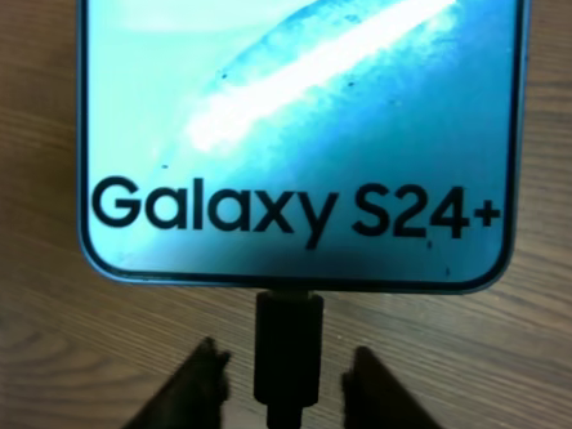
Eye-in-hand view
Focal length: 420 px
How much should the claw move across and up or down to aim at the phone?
0.1in to the right; 2.3in up
